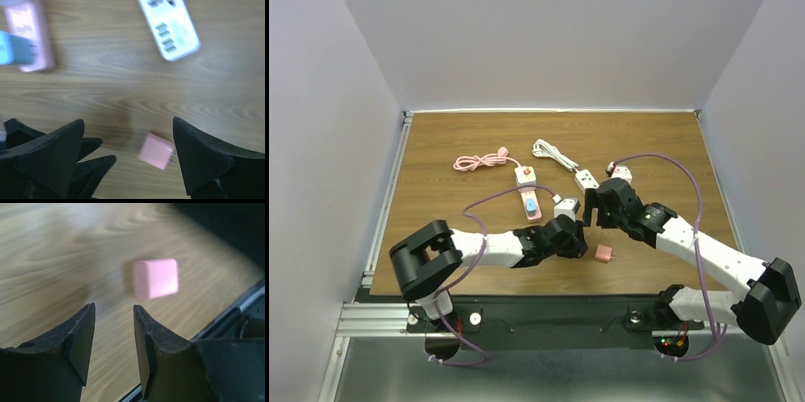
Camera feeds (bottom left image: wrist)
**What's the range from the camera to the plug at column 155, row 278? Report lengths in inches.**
7.7 in.

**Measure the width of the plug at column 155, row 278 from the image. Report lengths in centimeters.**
5.0 cm.

